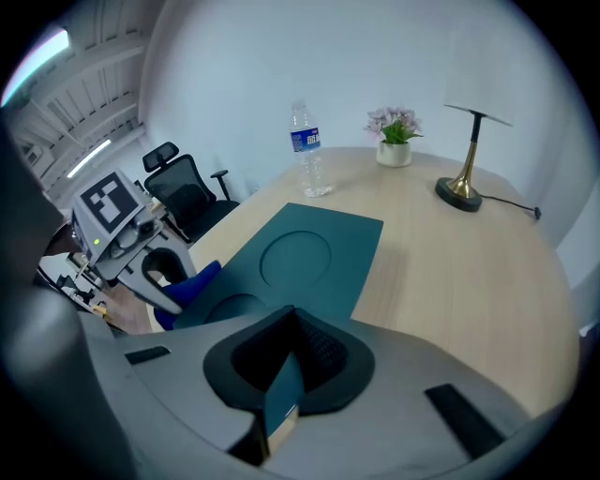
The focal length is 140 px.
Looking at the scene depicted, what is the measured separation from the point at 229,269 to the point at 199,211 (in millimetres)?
1394

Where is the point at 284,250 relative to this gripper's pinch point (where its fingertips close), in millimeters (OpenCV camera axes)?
(-9, -39, 53)

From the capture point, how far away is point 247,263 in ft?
0.519

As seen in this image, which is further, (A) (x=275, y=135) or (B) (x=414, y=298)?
(A) (x=275, y=135)

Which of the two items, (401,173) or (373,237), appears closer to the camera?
(373,237)

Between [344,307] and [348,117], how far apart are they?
81.6cm

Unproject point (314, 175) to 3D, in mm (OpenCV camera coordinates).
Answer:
(39, -149, 320)

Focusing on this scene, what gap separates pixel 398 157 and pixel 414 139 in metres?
0.281

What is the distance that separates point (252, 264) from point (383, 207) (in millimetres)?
282

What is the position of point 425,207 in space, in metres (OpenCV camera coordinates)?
(0.278, -0.067, 0.246)

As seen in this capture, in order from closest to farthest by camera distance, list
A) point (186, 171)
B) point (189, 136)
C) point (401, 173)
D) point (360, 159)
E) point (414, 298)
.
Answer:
point (414, 298) < point (401, 173) < point (360, 159) < point (186, 171) < point (189, 136)

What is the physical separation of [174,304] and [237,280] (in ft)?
0.295

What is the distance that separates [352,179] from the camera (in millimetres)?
387

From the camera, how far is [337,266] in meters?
0.138

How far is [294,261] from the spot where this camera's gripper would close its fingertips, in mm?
52

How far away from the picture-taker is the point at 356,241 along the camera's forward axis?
148 mm

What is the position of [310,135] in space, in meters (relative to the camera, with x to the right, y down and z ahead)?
(0.026, -0.211, 0.252)

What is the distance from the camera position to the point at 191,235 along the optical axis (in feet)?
3.310

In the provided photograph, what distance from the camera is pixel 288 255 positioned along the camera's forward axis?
0.156 meters

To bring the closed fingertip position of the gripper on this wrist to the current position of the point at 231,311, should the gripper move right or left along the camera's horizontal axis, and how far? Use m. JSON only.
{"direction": "left", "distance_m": 0.063}

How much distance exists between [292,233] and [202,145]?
1883mm

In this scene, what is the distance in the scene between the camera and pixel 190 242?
106.7cm

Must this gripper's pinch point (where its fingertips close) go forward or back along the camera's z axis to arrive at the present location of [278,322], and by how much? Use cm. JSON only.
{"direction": "back", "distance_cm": 2.2}

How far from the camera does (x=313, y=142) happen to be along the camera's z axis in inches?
10.41

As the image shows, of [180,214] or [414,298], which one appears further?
[180,214]

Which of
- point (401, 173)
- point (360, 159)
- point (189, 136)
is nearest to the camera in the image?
point (401, 173)

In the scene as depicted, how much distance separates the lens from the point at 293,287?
0.439ft
